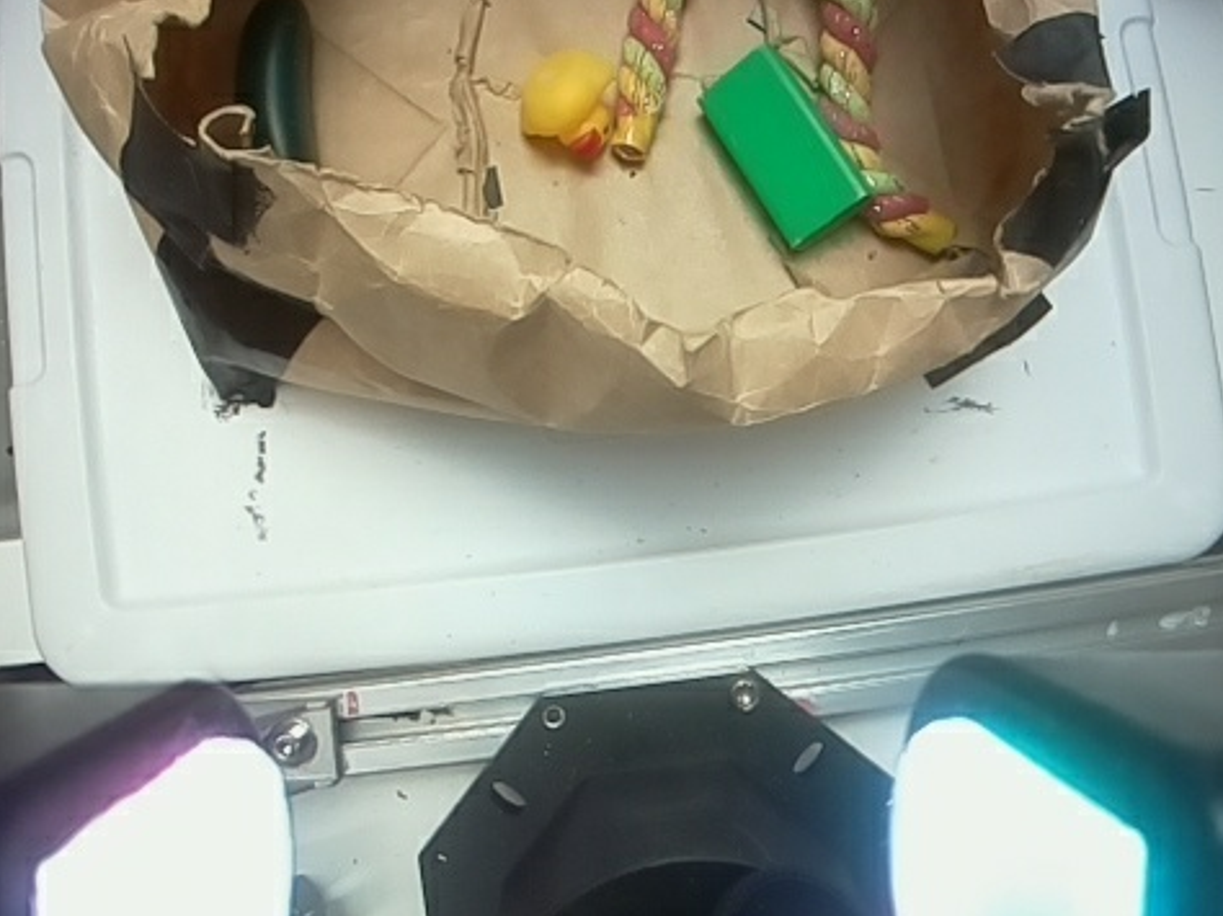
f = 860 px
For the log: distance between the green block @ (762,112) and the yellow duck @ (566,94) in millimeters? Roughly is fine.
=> 63 millimeters.
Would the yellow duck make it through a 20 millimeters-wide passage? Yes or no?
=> No.
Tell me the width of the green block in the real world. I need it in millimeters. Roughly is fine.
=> 28 millimeters.
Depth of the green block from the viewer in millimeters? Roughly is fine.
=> 271 millimeters.
